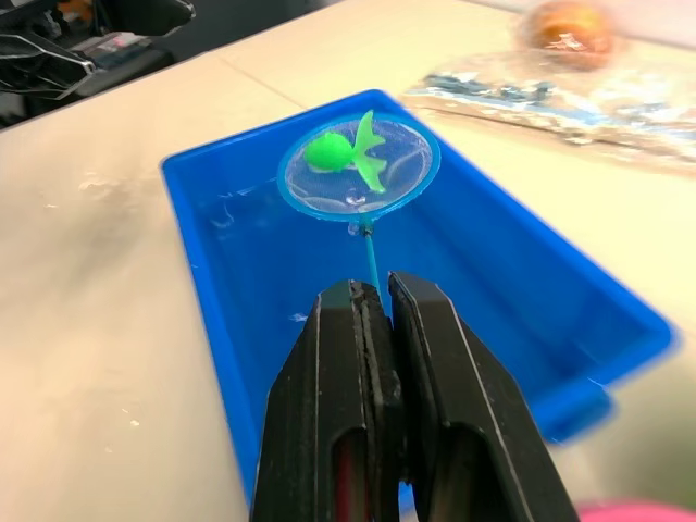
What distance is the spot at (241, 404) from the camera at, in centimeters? 18.3
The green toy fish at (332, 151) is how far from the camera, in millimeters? 189
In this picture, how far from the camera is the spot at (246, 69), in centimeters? 61.6
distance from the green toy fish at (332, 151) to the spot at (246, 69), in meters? 0.503
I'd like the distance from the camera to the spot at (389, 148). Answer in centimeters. 19.2
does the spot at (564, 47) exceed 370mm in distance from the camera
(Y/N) Y
